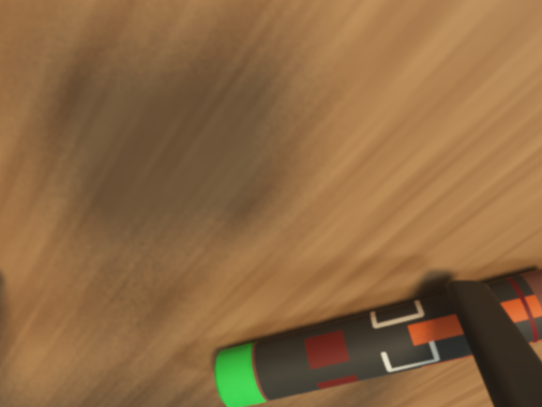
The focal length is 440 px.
the spot at (196, 343) camera distance - 4 in
the marker seen at (399, 338) depth estimate - 4 in
lens-to-spot at (382, 232) distance - 4 in
the spot at (147, 95) depth (from camera) - 3 in
further back: the spot at (466, 71) or the spot at (181, 380) - the spot at (181, 380)
depth of the spot at (520, 145) - 3 in
the spot at (403, 83) observed depth - 3 in
